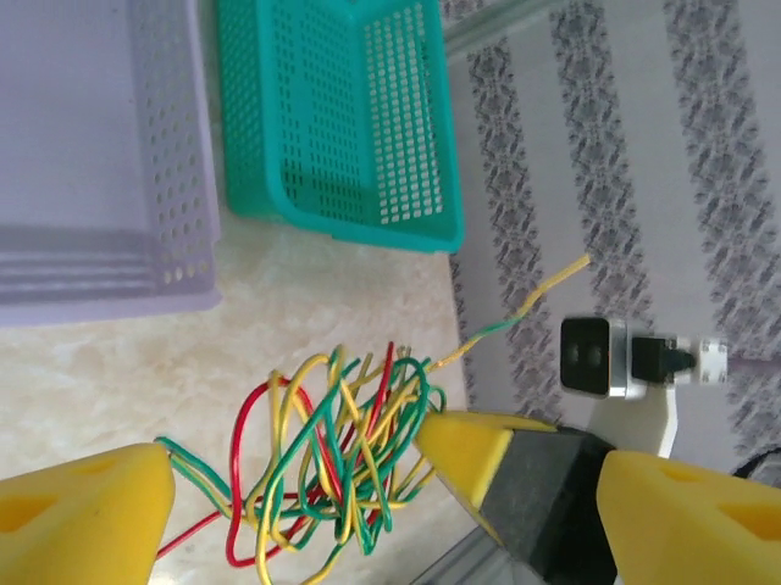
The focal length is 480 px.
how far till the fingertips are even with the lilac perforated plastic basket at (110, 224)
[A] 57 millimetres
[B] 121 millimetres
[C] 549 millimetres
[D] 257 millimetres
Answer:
D
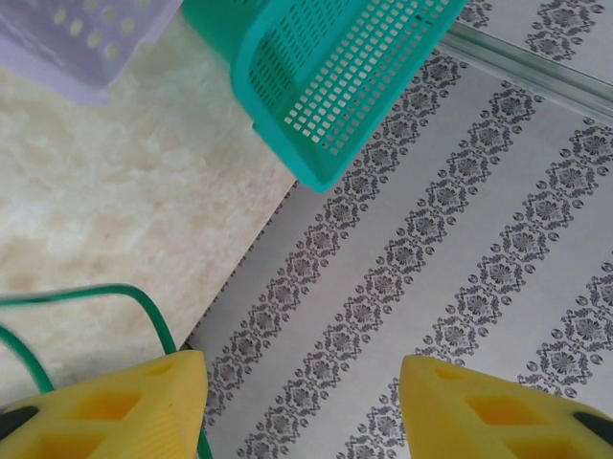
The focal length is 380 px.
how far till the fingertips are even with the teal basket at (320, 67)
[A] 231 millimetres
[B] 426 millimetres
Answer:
B
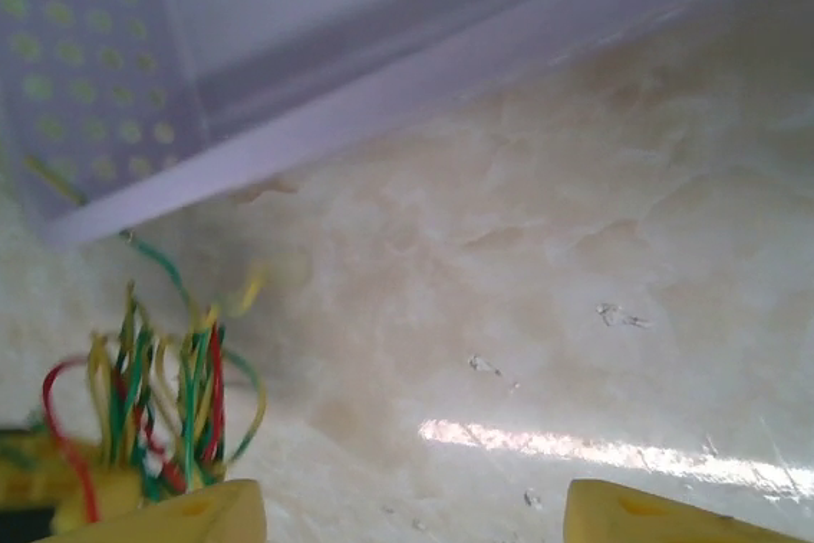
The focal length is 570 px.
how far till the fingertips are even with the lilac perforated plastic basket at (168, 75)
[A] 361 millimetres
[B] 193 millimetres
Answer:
B
